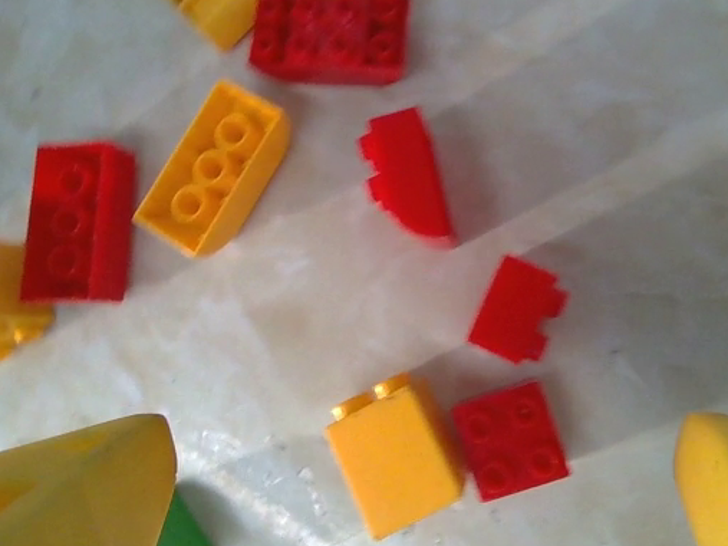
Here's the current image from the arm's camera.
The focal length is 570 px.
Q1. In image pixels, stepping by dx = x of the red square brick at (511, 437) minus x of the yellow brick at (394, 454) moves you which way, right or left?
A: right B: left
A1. A

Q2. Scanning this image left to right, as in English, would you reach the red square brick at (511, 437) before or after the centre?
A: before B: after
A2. B

